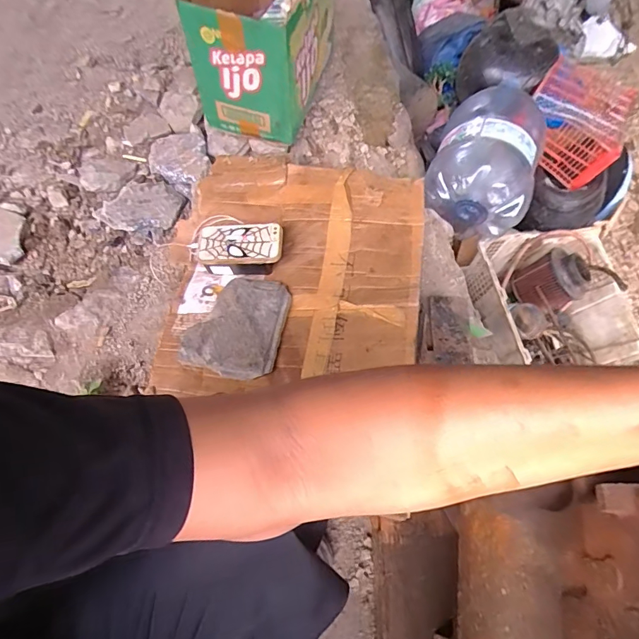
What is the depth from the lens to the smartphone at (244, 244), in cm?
82.0
